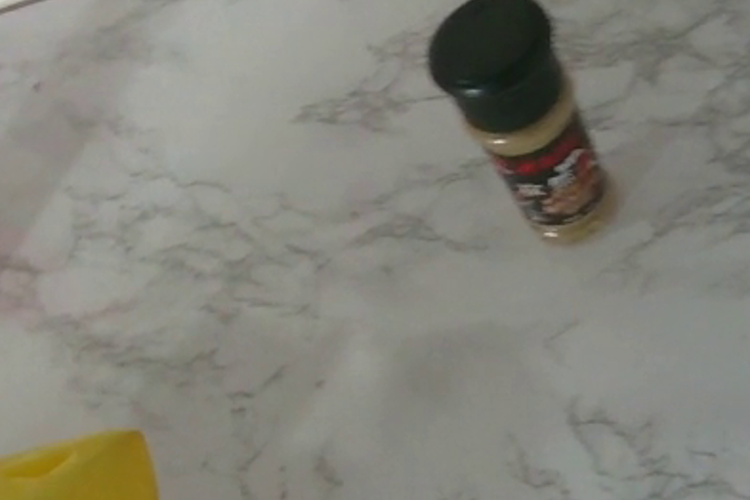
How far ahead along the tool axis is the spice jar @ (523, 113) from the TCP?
Around 6.0in

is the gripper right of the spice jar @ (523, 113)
No

